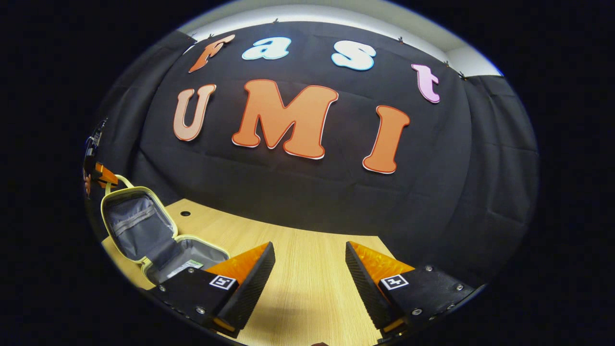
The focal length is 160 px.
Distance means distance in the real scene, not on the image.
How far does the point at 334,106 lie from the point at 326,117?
57mm

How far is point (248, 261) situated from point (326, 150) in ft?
1.620

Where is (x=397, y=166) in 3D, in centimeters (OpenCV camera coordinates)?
(35.5, -4.7, 55.8)

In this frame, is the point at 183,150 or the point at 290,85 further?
the point at 183,150

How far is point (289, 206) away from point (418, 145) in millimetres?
626

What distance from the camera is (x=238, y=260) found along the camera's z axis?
0.101m

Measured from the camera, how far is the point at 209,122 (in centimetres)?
50.7

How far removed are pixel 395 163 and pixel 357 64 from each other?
0.493 m

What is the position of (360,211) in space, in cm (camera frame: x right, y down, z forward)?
(21.7, 17.1, 62.8)

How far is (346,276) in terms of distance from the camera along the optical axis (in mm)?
414

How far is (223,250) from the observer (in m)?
0.351

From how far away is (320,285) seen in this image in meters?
0.362

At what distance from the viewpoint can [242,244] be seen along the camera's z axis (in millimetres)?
485

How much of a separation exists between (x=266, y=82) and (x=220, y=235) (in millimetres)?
695

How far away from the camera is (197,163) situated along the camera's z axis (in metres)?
0.559

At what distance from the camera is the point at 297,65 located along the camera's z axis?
1.501 feet

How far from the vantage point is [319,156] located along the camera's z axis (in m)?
0.550

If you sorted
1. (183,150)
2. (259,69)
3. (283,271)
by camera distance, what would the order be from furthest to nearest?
(183,150) → (259,69) → (283,271)

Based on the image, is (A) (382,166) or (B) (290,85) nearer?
(B) (290,85)

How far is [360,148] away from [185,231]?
0.783 m

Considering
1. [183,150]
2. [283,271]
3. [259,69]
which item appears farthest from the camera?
[183,150]

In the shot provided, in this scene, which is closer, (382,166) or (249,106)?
(249,106)

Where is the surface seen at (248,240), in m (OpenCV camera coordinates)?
(-0.239, 0.280, 0.520)
